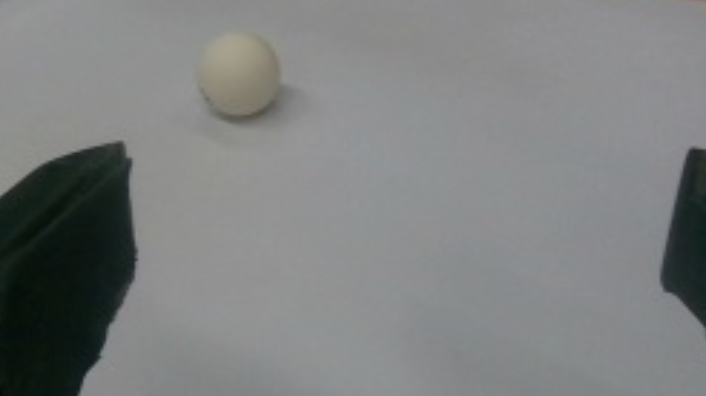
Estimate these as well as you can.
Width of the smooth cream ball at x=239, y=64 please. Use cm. About 3.7 centimeters.
